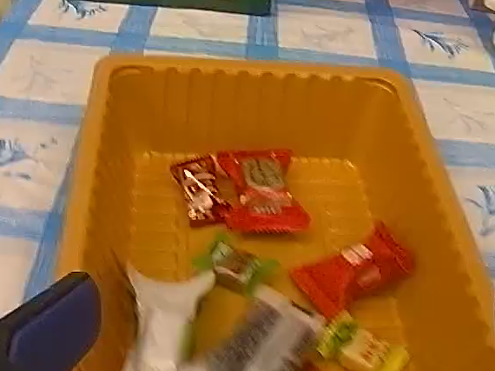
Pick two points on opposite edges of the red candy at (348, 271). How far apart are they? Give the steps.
Real span ~ 6.2 cm
Endpoints: (306, 296), (398, 244)
Span in pixels = sqrt((398 - 306)**2 + (296 - 244)**2) = 106 px
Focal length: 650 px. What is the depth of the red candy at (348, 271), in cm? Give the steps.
Distance = focal length * real span / span in pixels = 650 * 6.2 / 106 = 38.0 cm
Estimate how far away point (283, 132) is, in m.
0.460
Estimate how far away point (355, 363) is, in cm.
33.1
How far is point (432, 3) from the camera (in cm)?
70.3
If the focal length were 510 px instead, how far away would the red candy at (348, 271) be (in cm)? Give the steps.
Distance = focal length * real span / span in pixels = 510 * 6.2 / 106 = 29.8 cm
